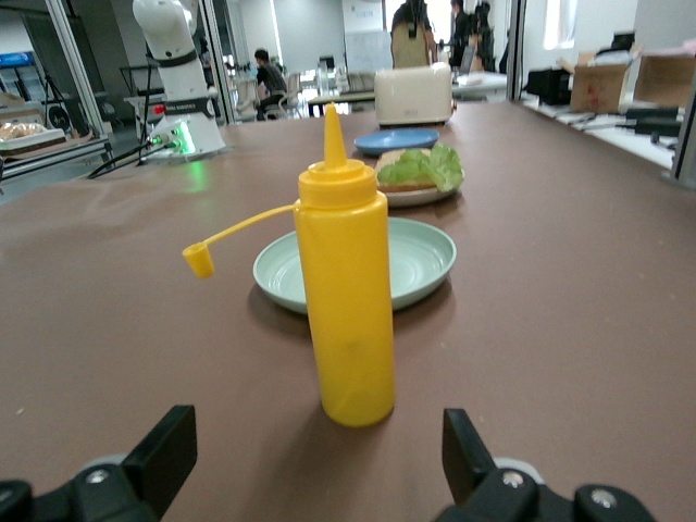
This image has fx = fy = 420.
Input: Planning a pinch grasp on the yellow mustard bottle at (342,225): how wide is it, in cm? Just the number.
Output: 4.5
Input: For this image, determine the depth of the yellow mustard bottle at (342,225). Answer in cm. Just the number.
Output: 20.1
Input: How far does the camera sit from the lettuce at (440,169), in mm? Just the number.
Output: 624
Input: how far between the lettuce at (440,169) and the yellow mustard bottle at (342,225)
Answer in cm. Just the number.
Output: 46.2
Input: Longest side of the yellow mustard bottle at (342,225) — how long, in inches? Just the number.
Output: 7.1
